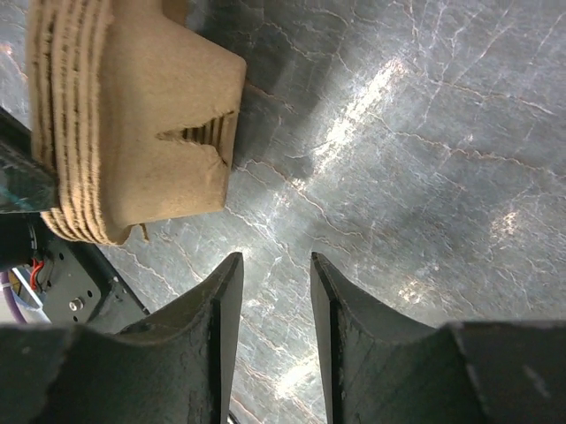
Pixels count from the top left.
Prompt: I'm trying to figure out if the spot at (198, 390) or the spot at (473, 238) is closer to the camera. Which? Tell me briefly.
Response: The spot at (198, 390) sits closer.

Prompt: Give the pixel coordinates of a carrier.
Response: (133, 133)

